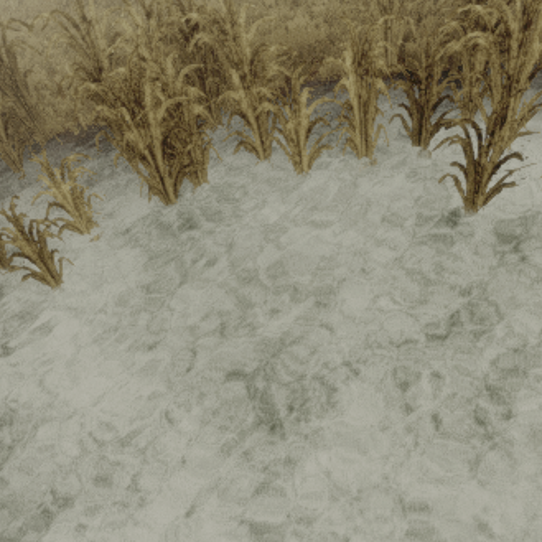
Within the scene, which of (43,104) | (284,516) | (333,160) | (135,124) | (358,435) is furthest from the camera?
(43,104)

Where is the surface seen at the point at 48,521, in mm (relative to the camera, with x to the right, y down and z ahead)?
(-1686, 1869, 4008)

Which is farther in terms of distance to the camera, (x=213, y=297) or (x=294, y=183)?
(x=294, y=183)

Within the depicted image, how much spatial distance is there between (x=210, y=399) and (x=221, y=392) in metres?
0.11

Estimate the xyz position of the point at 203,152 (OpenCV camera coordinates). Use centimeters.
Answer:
(-78, -136, 584)

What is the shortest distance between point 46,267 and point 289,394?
269 centimetres

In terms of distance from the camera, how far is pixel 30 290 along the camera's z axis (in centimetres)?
552

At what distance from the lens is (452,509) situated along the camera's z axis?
3.79 meters

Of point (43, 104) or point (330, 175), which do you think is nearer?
point (330, 175)

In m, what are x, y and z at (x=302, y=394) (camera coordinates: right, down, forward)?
(0.23, 0.98, 4.43)

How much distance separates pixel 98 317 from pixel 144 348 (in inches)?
26.4

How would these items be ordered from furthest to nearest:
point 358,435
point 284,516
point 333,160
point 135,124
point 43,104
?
point 43,104, point 333,160, point 135,124, point 358,435, point 284,516

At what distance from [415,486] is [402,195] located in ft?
9.40

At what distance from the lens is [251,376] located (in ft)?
15.0

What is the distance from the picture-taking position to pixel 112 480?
415 cm

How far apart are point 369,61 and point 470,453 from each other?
3.33 metres

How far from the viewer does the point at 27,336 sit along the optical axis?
512 centimetres

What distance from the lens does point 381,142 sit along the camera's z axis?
617cm

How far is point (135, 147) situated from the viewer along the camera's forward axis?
208 inches

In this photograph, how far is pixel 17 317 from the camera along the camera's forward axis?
5305 millimetres

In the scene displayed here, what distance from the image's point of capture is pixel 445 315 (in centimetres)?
471

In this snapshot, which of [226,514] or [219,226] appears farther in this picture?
[219,226]

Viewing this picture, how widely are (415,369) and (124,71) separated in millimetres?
3956
